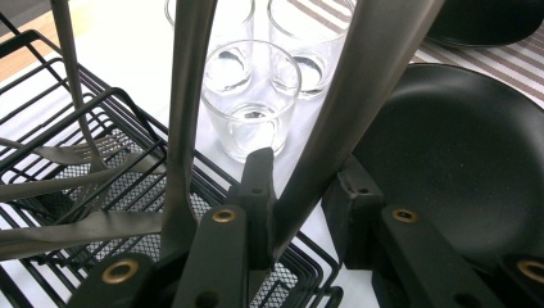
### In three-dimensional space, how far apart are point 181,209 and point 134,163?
4.4 centimeters

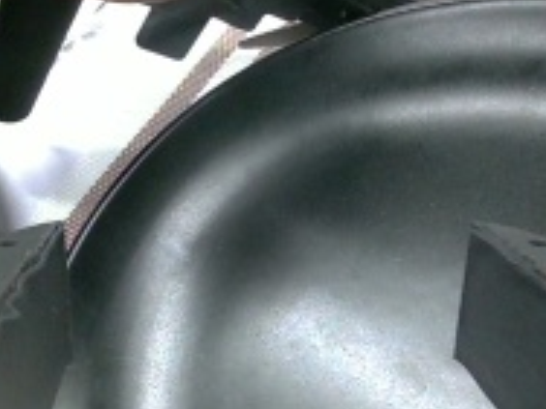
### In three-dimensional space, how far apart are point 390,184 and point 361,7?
6.0 centimeters

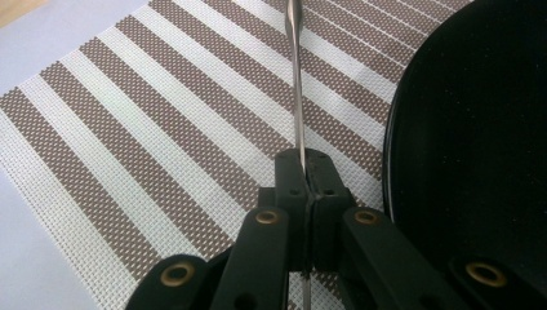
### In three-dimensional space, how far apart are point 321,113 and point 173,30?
9.4 centimeters

